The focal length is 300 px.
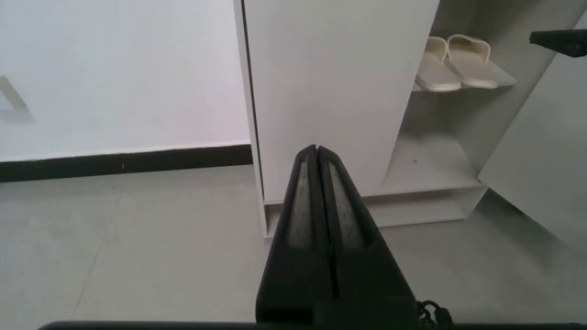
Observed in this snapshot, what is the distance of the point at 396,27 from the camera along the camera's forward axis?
0.370 meters

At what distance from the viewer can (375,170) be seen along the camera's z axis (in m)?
0.549

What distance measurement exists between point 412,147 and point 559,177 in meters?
0.260

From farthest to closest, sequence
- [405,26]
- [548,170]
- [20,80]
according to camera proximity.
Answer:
1. [20,80]
2. [548,170]
3. [405,26]

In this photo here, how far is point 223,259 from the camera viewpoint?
24.89 inches

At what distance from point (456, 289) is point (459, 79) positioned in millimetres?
410

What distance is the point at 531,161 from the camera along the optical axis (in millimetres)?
491

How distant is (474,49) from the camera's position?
0.559 m

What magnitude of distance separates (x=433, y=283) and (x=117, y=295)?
2.060ft

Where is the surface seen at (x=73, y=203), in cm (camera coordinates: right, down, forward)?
(-52.8, 8.6, 72.3)

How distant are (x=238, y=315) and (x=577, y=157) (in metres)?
0.607

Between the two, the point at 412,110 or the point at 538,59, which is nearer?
the point at 538,59

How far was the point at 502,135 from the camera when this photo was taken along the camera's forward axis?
53.5cm

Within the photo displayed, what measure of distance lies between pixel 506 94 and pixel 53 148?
0.976m

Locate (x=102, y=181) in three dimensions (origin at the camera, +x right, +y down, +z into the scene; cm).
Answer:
(-48.7, 3.2, 76.9)

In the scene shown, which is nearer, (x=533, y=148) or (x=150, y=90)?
(x=533, y=148)

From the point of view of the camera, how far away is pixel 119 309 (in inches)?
22.12

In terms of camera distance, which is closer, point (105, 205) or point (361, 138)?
point (361, 138)

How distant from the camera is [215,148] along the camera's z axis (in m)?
0.768

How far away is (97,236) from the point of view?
66.4cm

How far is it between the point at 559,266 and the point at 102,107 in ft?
3.457

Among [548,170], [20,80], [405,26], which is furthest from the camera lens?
[20,80]

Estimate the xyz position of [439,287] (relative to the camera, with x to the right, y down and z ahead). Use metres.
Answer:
(0.301, 0.240, 0.595)
